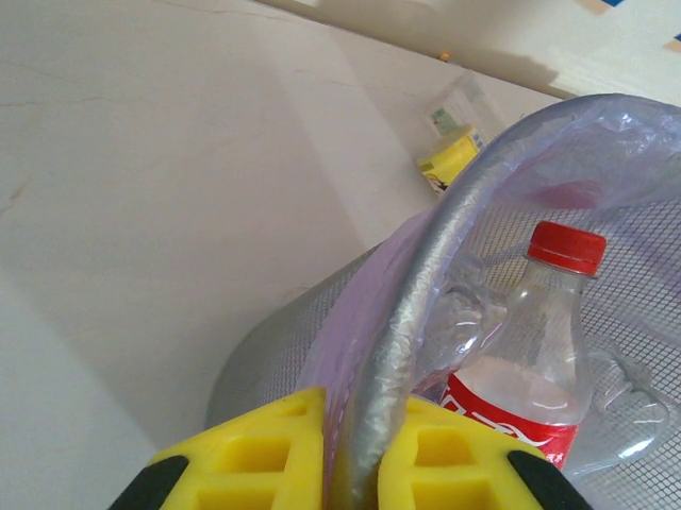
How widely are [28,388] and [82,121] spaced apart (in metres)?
0.20

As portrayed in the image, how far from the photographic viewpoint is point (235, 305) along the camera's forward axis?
13.24 inches

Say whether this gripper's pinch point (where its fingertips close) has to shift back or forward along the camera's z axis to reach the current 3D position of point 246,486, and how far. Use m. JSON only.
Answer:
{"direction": "back", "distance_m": 0.035}

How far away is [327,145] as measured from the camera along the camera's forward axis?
16.26 inches

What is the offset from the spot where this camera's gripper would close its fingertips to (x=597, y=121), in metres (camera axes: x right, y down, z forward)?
(0.072, -0.073, 0.025)

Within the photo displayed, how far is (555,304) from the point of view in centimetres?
19.3

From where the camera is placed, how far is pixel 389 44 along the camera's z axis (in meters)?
0.51

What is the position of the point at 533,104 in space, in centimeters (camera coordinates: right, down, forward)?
(27.1, -21.1, 58.4)

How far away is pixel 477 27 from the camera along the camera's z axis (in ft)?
1.64

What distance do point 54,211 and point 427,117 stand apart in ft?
1.22

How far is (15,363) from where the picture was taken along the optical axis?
0.871 ft

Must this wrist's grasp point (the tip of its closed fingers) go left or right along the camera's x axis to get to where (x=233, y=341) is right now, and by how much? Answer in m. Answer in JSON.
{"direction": "left", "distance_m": 0.086}

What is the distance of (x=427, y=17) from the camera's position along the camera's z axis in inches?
18.90

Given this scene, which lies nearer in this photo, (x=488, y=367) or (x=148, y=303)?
(x=488, y=367)

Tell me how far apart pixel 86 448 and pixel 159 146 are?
0.23 m

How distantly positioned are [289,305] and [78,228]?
0.550 ft

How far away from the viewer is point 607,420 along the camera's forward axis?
0.23 meters

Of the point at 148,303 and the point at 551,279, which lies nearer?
the point at 551,279

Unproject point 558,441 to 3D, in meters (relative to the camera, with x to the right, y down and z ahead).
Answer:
(0.095, 0.082, 0.182)

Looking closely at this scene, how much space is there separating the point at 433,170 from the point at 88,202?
0.978 feet

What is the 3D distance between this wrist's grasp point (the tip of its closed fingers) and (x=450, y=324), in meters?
0.11

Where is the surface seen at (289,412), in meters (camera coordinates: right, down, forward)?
(-0.010, 0.031, 0.080)

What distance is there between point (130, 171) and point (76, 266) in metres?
0.08

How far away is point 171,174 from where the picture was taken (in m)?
0.34

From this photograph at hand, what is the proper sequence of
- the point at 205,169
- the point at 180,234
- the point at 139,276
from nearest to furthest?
the point at 139,276
the point at 180,234
the point at 205,169

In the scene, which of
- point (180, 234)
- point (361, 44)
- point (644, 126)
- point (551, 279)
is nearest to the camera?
point (644, 126)

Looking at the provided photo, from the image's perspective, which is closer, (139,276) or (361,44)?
(139,276)
